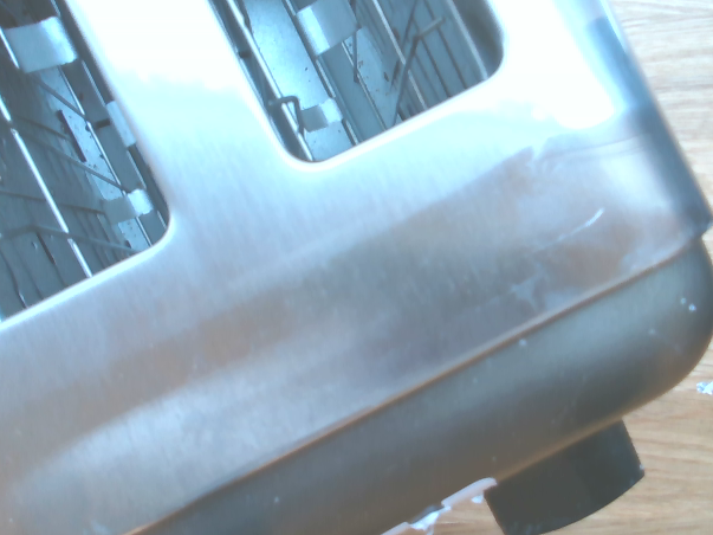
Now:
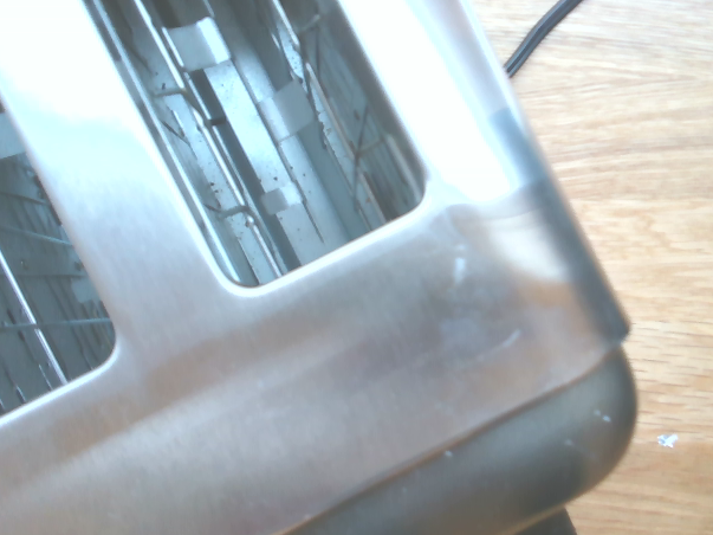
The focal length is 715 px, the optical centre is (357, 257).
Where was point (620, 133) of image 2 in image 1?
[659, 70]
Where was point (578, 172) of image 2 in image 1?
hidden
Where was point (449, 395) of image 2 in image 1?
[526, 278]
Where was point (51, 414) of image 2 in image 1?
[101, 295]
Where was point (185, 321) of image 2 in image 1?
[243, 195]
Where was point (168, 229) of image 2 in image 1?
[224, 95]
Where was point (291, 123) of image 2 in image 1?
[332, 34]
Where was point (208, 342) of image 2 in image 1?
[268, 219]
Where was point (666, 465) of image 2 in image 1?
[704, 413]
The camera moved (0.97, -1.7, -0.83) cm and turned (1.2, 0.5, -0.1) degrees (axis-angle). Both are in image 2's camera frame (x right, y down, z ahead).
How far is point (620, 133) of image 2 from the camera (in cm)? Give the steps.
Match in image 1: (659, 70)
Lens distortion: small
With the camera's turn undone = (659, 70) rotated by (-1.2, -0.5, 0.1) degrees = (650, 87)
Disparity in y = 87 - 133 = -46 px
Pixels from centre = 87 - 257 = -170 px
Depth = (focal length * move down - pixels from centre * move ahead) / disparity = (715 * (-1.7) - (-170) * (-0.83)) / (-46) = (-1215.5 - 141.1) / (-46) = -1356.6 / (-46) = 29.5 cm
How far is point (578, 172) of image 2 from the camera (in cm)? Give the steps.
Match in image 1: hidden, so can't triangulate
Depth ≈ 30.3 cm
